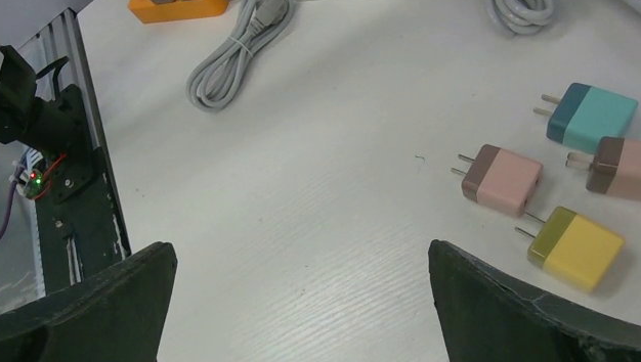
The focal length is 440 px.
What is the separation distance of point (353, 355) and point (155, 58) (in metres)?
0.476

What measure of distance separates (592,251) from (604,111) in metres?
0.104

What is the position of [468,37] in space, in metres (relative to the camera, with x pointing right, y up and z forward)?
(0.138, 0.134, 0.423)

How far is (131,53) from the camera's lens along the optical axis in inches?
24.87

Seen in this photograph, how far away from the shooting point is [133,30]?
0.657 m

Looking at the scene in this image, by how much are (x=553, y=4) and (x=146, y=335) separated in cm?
39.7

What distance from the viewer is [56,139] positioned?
558 mm

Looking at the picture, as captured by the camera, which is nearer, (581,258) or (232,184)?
(581,258)

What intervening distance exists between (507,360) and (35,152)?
701mm

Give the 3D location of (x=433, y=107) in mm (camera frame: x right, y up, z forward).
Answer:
(101, 65, 405)

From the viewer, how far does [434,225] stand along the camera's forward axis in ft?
1.178

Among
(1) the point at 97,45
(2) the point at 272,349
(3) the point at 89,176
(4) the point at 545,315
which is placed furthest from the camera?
(1) the point at 97,45

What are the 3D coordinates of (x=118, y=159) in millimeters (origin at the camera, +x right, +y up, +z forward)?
(-255, 27, 548)

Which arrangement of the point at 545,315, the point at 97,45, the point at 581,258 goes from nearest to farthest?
the point at 545,315, the point at 581,258, the point at 97,45

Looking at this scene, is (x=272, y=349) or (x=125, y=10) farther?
(x=125, y=10)

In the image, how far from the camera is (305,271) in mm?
385

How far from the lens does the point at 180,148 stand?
51.1 cm

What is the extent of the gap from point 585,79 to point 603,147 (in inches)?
3.66

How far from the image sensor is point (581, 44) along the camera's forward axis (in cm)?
37.7

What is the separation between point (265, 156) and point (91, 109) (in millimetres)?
310

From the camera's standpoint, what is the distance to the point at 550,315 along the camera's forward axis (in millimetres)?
84

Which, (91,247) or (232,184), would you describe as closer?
(232,184)

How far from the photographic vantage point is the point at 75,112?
60.4 cm
